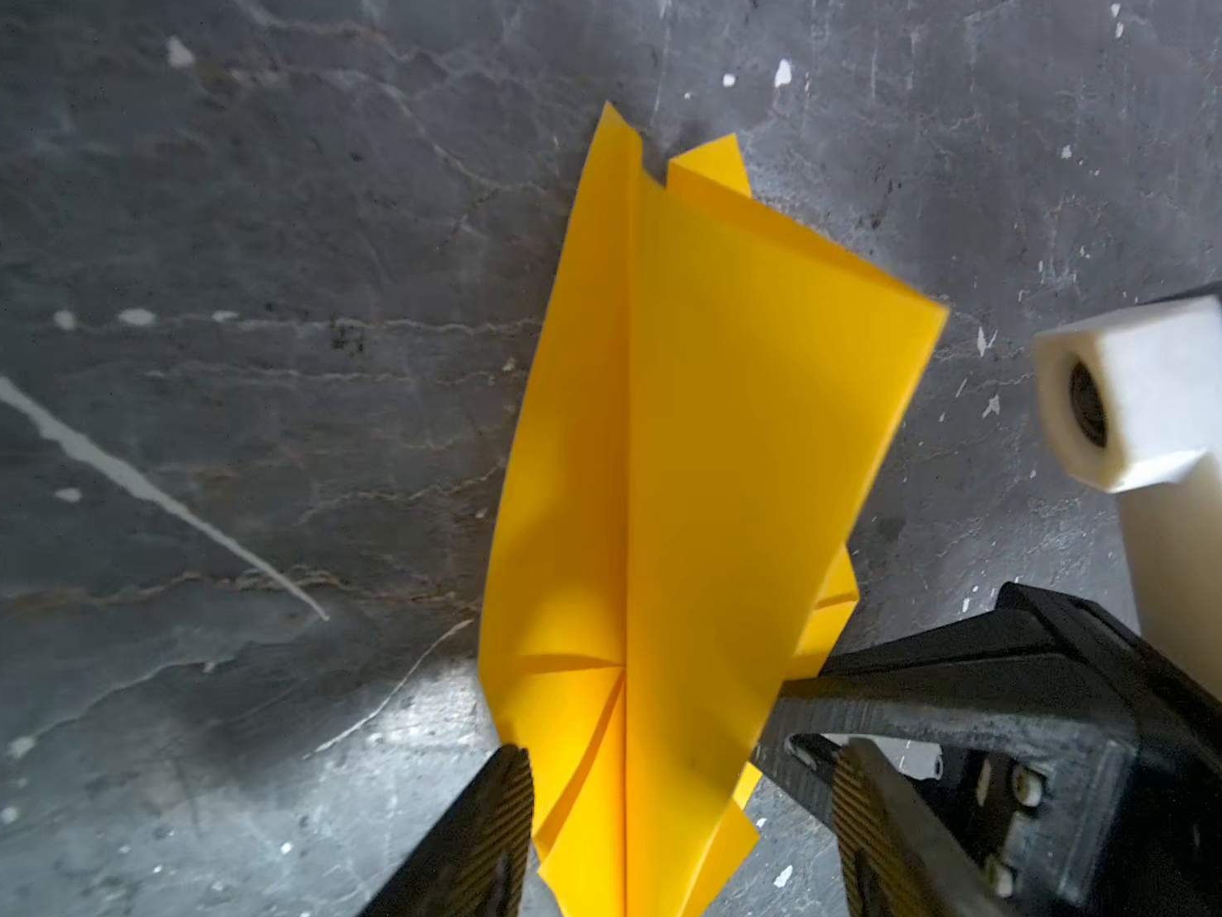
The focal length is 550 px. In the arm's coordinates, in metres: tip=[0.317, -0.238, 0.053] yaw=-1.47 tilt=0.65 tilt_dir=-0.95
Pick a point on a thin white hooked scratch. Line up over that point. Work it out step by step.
Thin white hooked scratch: at (58, 433)
Spot straight below the gripper: (644, 743)
Offset right in the image ≈ -0.077 m
Offset up in the image ≈ 0.057 m
Image right, in the arm's axes = (cos(yaw), sin(yaw)) = (cos(-1.47), sin(-1.47)) = (0.101, -0.995)
Image up, in the arm's axes = (-sin(yaw), cos(yaw)) = (0.995, 0.101)
Move = offset right × image right + offset up × image up = -0.077 × (0.101, -0.995) + 0.057 × (0.995, 0.101) = (0.049, 0.082) m
New position = tip + move = (0.317, -0.238) + (0.049, 0.082) = (0.366, -0.156) m
Distance to move = √(0.049² + 0.082²) = 0.096 m
Lined up before moving (within 0.02 m)? 0.096 ≥ 0.02, so no
